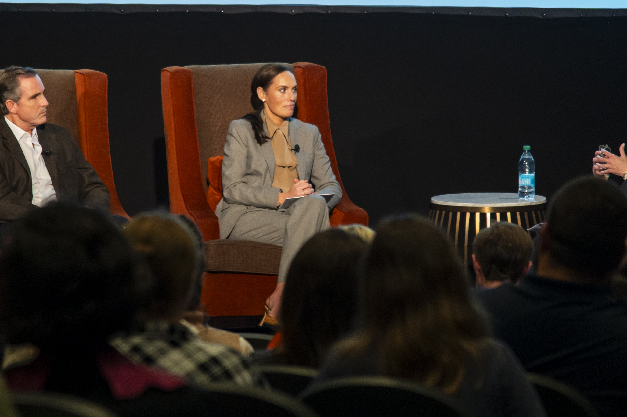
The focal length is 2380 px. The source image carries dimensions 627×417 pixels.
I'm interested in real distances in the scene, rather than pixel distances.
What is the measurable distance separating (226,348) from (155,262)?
0.22 meters

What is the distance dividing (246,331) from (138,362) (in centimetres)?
726

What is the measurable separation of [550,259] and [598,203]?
15 cm

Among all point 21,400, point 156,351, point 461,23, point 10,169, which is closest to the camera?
point 21,400

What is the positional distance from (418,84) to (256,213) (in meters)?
2.20

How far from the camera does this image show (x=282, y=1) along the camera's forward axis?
449 inches

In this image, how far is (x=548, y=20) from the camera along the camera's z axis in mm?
11433

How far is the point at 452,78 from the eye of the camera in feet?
38.3

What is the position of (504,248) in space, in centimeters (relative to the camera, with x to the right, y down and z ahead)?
(44, 9, 546)

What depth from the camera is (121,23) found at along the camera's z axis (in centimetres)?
1167

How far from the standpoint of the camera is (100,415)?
2.39m

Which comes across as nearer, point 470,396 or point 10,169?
point 470,396

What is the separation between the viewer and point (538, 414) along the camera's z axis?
3538 mm

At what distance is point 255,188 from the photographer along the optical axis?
9803 millimetres

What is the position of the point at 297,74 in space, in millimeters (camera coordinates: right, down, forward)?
(-75, -607, 10779)

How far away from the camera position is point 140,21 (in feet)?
38.2

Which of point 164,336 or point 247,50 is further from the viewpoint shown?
point 247,50

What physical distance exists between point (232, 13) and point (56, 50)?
91 centimetres

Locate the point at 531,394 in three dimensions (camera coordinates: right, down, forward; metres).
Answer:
(0.33, 0.28, 3.55)

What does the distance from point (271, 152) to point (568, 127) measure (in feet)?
6.95

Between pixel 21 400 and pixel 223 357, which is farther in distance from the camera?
pixel 223 357

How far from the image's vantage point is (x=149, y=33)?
38.3ft

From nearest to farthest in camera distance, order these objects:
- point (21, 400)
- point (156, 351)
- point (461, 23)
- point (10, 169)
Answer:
point (21, 400), point (156, 351), point (10, 169), point (461, 23)
